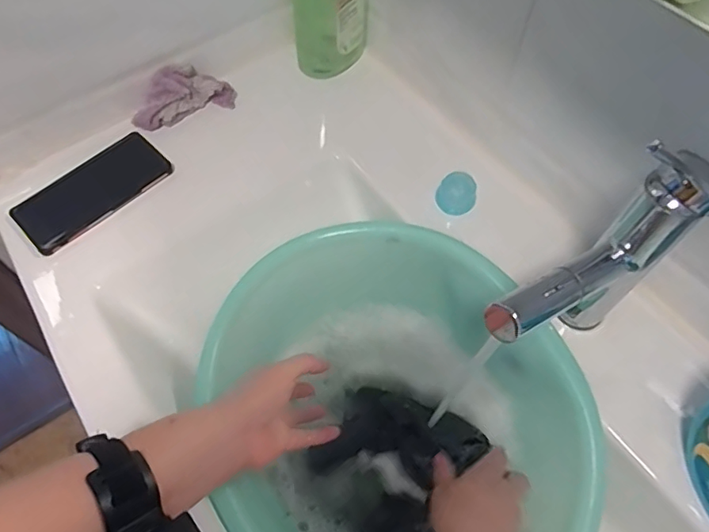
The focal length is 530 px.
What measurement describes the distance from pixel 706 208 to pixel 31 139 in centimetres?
66.4

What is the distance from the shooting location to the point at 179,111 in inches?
25.55

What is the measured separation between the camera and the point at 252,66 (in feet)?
2.283

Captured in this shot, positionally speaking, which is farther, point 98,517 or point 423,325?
point 423,325

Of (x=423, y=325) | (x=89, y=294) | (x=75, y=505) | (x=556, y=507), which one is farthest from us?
(x=423, y=325)

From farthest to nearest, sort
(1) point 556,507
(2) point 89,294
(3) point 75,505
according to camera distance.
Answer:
(2) point 89,294 > (1) point 556,507 > (3) point 75,505

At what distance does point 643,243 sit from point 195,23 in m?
0.549

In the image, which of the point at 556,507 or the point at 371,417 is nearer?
the point at 556,507

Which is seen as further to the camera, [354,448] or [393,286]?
[393,286]

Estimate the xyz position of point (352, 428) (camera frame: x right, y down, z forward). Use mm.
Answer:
(-2, 173, 569)

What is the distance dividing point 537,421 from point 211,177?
450 millimetres

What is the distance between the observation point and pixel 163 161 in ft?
1.986

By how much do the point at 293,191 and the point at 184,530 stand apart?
0.396m

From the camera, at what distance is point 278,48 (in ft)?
2.298

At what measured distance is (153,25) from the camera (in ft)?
2.041

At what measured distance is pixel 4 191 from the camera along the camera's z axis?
1.989 feet

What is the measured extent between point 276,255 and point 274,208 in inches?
3.73

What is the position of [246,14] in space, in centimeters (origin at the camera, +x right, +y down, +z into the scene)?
(-13.5, -31.5, 66.2)

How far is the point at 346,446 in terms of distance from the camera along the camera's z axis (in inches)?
22.21

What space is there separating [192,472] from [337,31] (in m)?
0.522

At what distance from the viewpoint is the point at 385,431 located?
568 millimetres

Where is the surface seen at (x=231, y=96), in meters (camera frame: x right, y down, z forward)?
(-0.156, -0.216, 0.671)

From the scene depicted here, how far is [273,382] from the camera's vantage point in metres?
0.429
